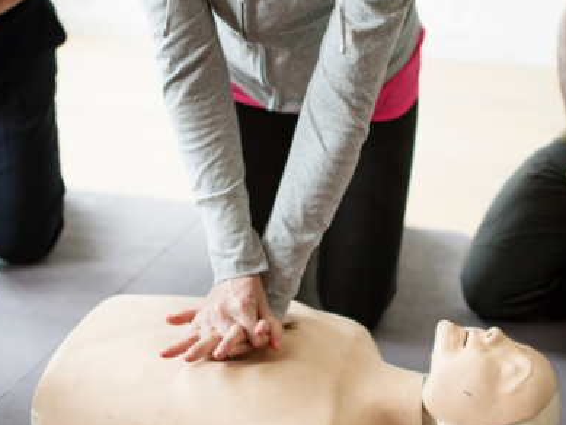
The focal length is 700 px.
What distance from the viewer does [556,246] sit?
163 cm

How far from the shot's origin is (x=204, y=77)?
3.85 feet

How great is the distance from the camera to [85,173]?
2.43 metres

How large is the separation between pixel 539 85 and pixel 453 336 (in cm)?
269

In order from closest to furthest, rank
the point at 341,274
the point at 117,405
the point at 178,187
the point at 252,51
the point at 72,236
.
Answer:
the point at 117,405
the point at 252,51
the point at 341,274
the point at 72,236
the point at 178,187

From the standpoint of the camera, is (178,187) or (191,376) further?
(178,187)

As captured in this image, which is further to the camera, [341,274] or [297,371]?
[341,274]

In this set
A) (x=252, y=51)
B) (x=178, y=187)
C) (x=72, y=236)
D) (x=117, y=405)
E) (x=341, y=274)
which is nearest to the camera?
(x=117, y=405)

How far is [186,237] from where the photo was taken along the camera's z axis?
199 cm

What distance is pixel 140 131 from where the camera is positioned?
2.85 metres

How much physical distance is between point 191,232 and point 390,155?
2.39ft

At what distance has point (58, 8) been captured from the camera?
4438 mm

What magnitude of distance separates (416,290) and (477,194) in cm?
67

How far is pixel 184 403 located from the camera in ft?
3.45

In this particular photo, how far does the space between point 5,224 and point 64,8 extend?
3.04m

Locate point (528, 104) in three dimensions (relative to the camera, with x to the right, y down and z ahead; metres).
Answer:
(1.12, -0.49, 3.22)

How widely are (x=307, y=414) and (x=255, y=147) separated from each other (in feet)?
2.28

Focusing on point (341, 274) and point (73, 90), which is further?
point (73, 90)

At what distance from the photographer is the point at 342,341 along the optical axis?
1201 millimetres

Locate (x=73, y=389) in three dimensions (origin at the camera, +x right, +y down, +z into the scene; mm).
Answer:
(-321, 270, 1087)

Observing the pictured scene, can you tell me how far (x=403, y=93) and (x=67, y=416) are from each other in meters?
0.90

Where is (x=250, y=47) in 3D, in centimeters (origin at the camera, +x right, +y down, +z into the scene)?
(-6, -31, 132)

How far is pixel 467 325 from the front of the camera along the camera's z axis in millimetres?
1654
